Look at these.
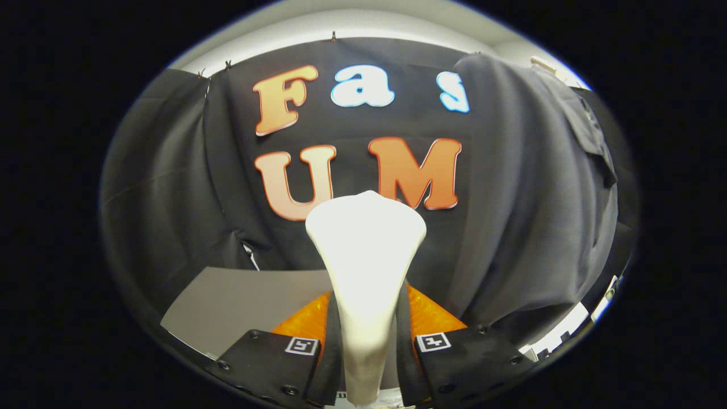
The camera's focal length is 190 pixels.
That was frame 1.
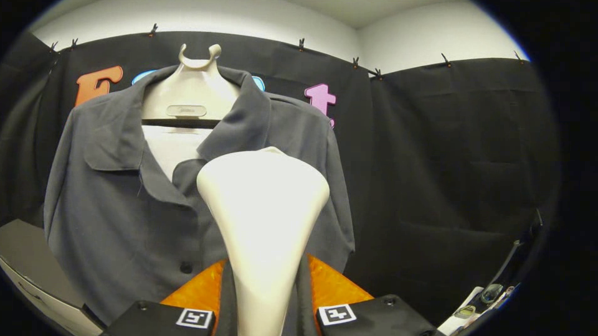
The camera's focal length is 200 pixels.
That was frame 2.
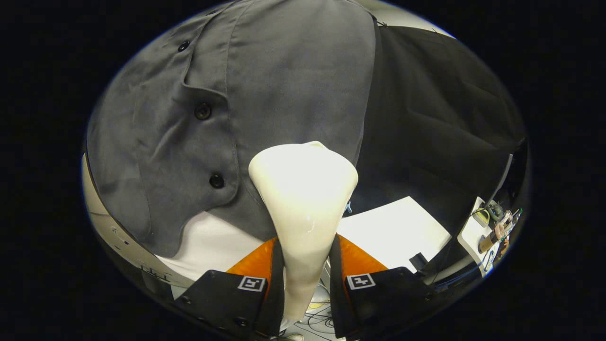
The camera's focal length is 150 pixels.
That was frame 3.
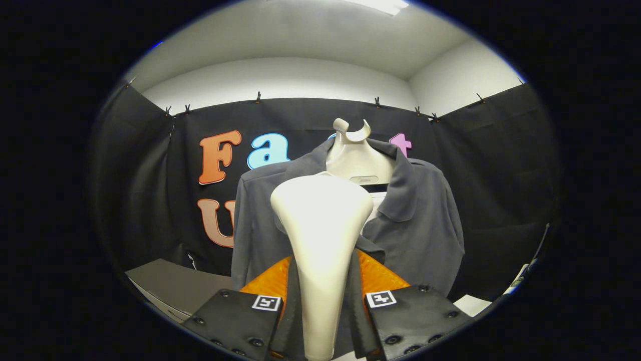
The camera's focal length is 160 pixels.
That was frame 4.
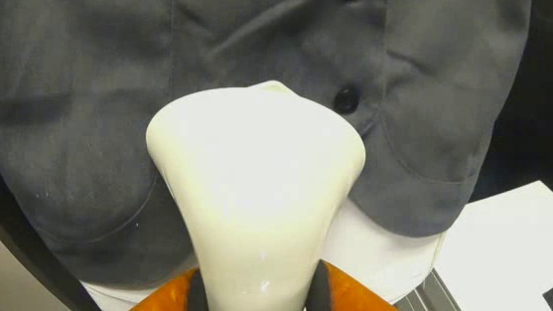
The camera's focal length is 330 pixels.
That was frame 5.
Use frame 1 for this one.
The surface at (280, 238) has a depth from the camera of 33.3 in.
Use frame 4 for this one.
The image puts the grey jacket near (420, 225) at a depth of 10.0 in.
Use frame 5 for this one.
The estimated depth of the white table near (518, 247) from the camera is 23.6 in.
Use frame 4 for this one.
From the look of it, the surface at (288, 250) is 8.7 in from the camera.
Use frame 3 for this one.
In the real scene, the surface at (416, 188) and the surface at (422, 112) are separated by 22.5 in, point to point.
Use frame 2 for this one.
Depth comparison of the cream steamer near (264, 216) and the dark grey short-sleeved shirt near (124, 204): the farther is the dark grey short-sleeved shirt.
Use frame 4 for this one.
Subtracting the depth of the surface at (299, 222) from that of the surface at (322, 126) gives 31.8 in.
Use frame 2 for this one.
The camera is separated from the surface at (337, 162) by 11.2 in.
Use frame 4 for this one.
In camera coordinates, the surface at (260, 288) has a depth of 3.0 in.
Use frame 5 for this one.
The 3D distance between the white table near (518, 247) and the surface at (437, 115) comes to 27.7 in.
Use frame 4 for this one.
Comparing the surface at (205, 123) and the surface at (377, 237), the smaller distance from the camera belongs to the surface at (377, 237).
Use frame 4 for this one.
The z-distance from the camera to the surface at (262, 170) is 10.5 in.
